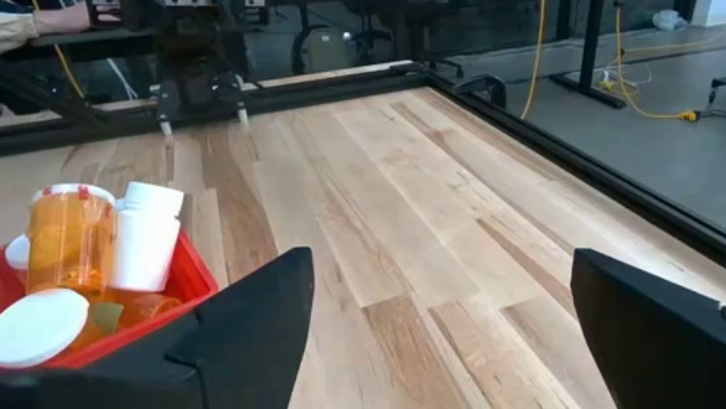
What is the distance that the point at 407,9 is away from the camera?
2.354 m

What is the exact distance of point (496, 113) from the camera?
2.098 ft

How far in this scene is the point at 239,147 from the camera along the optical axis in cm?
63.1

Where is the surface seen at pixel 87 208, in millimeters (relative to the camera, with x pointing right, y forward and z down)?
(-168, 304, 2)

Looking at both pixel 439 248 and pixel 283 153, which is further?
pixel 283 153

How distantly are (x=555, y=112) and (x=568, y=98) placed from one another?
0.285 metres

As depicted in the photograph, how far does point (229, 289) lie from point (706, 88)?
3.841 meters

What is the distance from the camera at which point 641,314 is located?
7.8cm

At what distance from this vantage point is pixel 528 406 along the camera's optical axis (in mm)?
271

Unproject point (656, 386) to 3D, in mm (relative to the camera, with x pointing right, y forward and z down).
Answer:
(48, 75, 30)

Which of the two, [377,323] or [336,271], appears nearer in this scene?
[377,323]

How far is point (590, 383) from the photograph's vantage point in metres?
0.279

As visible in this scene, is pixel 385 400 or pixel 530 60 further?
pixel 530 60

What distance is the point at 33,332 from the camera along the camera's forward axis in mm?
261

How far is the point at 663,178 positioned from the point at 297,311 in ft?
8.106

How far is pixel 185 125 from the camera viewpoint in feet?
2.345

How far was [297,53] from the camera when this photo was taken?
335.7cm

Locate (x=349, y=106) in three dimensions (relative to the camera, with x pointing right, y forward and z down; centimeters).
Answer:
(-2.0, 74.7, -15.5)

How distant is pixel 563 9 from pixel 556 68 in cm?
60.7

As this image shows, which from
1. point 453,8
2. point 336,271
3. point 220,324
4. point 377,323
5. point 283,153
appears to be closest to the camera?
point 220,324

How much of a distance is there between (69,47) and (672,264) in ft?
4.085

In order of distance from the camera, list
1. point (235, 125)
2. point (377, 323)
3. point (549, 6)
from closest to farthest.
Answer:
point (377, 323) < point (235, 125) < point (549, 6)

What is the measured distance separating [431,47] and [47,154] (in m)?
3.342
